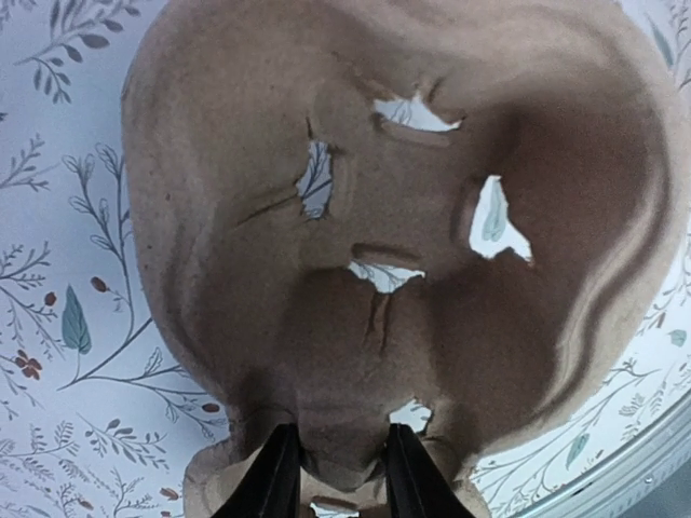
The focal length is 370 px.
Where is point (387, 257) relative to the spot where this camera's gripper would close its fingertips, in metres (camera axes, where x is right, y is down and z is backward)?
(0.014, -0.051, -0.024)

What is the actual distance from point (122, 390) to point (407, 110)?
16.7 centimetres

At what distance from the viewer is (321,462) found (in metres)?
0.082

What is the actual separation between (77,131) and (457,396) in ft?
0.507

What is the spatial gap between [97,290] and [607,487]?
37.1 centimetres

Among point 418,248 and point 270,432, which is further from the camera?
point 418,248

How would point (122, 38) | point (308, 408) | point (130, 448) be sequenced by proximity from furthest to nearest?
point (130, 448) → point (122, 38) → point (308, 408)

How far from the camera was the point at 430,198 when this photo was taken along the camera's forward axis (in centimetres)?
11.4

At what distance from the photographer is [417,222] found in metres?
0.116

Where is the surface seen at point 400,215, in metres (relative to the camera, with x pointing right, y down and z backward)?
(0.018, -0.012, -0.116)

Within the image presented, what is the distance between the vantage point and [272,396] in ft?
0.280

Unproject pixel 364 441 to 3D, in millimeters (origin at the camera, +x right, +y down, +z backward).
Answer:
(5, 45, -79)

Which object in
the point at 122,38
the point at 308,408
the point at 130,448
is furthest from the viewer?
the point at 130,448

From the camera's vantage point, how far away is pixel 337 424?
0.259ft

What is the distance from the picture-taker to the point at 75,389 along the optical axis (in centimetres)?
14.0

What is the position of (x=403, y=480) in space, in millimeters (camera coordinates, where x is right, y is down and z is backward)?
(13, 49, -68)

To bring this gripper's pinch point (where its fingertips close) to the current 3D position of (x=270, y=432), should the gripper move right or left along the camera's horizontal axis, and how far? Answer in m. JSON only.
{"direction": "left", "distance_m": 0.019}

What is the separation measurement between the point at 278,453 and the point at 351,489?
2.5 cm

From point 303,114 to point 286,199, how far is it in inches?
1.04

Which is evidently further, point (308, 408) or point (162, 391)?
point (162, 391)

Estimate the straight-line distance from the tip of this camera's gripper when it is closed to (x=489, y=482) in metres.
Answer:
0.148

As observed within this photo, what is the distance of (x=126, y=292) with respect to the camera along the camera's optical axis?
12.9 centimetres

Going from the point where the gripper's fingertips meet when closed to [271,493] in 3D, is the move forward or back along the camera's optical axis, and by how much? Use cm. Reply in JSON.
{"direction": "back", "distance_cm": 3.3}

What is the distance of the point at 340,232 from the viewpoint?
0.117 m

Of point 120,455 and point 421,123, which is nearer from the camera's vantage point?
point 421,123

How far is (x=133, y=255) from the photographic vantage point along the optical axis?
12.5 centimetres

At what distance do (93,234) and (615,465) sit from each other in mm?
360
